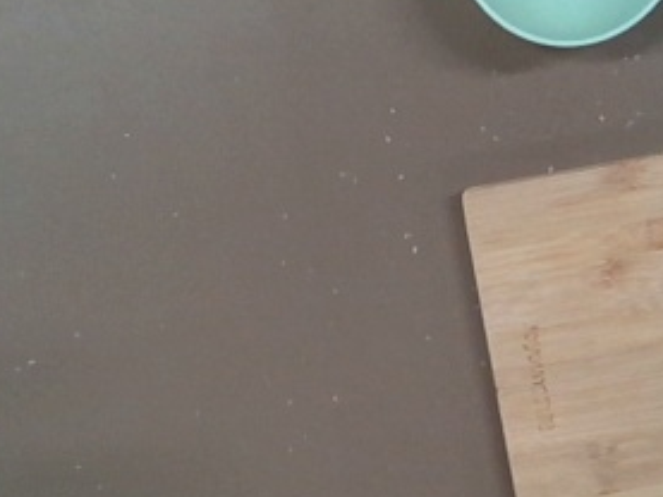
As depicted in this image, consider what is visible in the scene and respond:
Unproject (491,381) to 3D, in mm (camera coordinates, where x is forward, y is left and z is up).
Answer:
(569, -100, -83)

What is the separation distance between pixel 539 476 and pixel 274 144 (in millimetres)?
261

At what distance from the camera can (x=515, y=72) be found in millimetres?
535

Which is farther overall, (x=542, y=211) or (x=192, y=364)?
(x=192, y=364)

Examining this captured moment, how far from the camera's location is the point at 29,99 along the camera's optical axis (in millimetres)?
580

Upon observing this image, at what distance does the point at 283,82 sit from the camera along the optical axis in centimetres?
55.6

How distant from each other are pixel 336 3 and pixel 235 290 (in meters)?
0.183

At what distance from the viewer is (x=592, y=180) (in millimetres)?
526

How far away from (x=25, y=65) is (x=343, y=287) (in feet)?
0.758

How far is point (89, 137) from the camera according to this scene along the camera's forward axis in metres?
0.579

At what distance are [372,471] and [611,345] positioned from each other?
0.567ft

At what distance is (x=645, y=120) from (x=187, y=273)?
29.1 cm

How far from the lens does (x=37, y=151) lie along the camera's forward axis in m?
0.586

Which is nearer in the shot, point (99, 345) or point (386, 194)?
point (386, 194)

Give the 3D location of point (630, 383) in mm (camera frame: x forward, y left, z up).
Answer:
(543, -181, -82)

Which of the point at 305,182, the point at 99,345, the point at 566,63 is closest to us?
the point at 566,63

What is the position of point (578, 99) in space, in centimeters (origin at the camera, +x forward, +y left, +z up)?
(53.2, -14.4, 8.7)

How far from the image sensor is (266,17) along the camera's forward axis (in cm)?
55.1

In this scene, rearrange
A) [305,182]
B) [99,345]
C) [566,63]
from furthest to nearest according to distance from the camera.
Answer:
1. [99,345]
2. [305,182]
3. [566,63]

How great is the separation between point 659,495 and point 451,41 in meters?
0.306

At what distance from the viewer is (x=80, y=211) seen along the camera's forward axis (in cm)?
58.8

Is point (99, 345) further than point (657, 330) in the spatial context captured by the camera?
Yes

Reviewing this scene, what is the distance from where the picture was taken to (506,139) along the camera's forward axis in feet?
1.779
